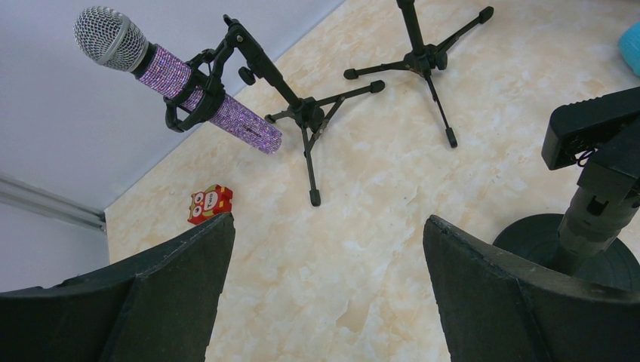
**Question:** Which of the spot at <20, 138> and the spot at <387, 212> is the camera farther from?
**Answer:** The spot at <20, 138>

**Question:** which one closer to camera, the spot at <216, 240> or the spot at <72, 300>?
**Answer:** The spot at <72, 300>

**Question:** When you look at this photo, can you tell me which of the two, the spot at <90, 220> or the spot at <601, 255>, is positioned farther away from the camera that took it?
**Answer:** The spot at <90, 220>

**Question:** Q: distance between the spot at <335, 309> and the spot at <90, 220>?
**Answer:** 57 cm

